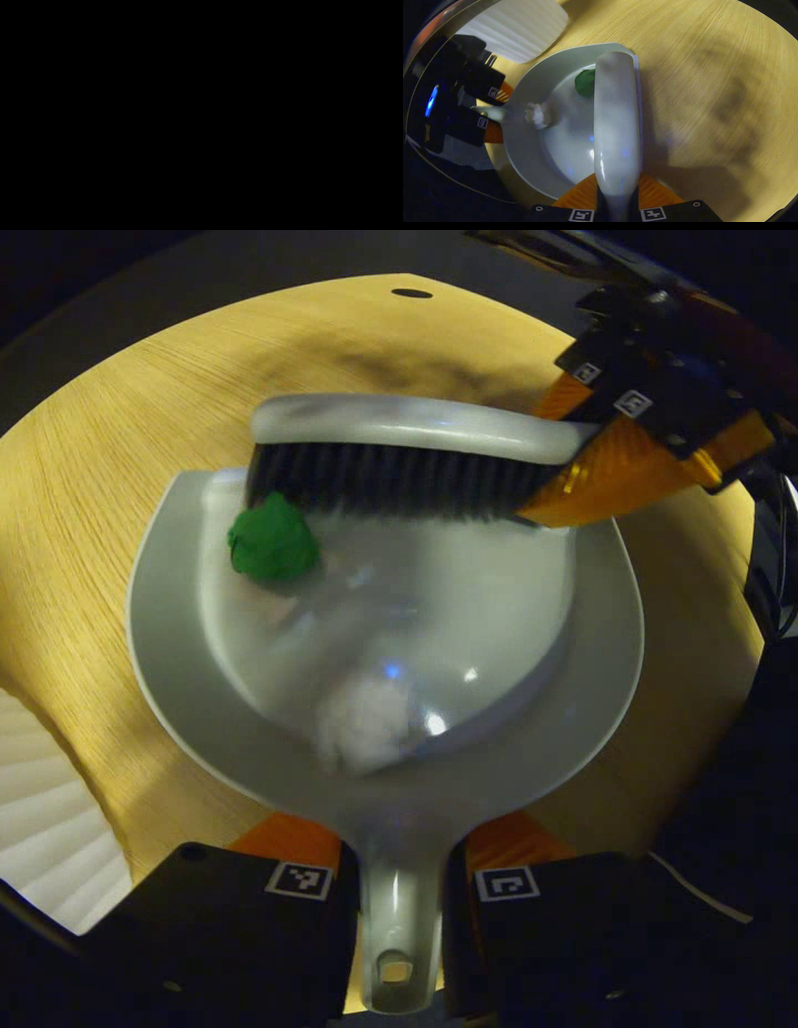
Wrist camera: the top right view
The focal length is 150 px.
| the wooden bench at pixel column 706, row 55 distance from viewpoint | 0.151 m |
| viewer distance to the point at column 616, row 80 | 0.123 m |
| point-to-point distance the point at column 536, row 100–the wooden bench at pixel column 706, row 55 | 0.268 m |
| depth to the point at column 719, row 50 | 0.143 m |
| direct distance the point at column 616, row 80–the point at column 719, row 50 | 0.175 m |
| the point at column 654, row 187 depth estimate | 0.098 m |
| the point at column 607, row 81-the point at column 536, row 100 closer to camera | the point at column 607, row 81 |
